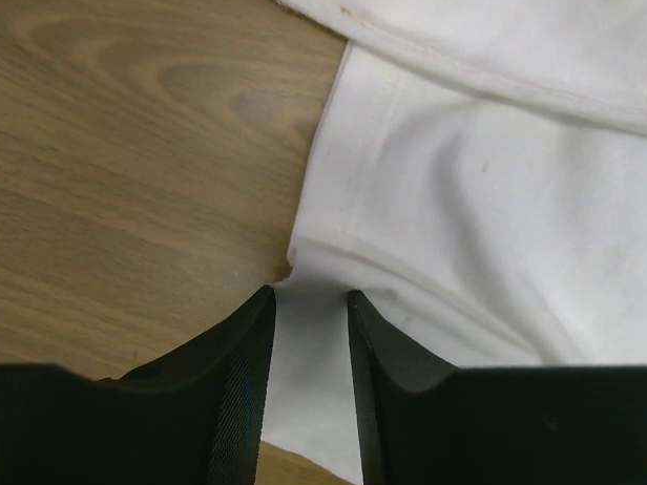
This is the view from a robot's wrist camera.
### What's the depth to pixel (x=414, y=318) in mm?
161 millimeters.

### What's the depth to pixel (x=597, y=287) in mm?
155 millimeters.

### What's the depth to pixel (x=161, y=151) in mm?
147 millimeters.

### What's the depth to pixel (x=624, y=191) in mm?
144 millimeters.

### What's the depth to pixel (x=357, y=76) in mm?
138 millimeters.

